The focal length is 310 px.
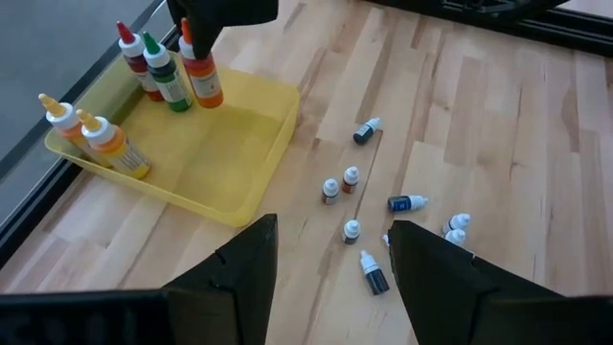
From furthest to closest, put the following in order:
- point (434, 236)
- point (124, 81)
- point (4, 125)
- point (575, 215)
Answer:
1. point (4, 125)
2. point (124, 81)
3. point (575, 215)
4. point (434, 236)

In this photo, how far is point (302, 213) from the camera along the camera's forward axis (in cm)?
38.3

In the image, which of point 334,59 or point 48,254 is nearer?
point 48,254

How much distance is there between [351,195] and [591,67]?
46.8 cm

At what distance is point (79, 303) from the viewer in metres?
0.04

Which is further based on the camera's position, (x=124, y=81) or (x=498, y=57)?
(x=498, y=57)

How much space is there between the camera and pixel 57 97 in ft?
5.21

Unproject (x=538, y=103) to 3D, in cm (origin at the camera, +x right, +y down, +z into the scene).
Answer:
(34.8, -10.9, 46.6)

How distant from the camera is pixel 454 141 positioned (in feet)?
1.42

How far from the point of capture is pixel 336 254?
0.36 meters

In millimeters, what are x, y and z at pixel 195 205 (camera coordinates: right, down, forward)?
(-124, 33, 338)

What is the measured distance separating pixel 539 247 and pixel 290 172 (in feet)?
1.03

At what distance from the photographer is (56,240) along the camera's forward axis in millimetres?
365

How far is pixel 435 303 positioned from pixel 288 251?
296mm

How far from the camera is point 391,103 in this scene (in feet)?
1.52

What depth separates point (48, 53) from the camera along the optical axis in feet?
5.72

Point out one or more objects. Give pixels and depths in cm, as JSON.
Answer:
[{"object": "orange food coloring bottle", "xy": [202, 79], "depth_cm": 36.6}]

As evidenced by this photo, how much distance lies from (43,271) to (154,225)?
127 mm
